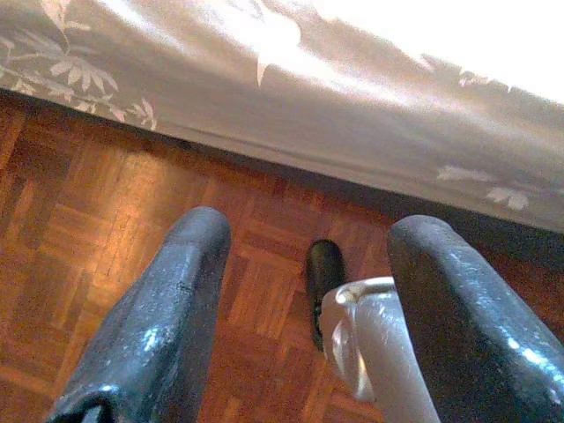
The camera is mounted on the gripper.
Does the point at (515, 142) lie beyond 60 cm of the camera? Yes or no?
No.
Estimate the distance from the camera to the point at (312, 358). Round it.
67 cm.
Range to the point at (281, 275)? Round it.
68 cm.
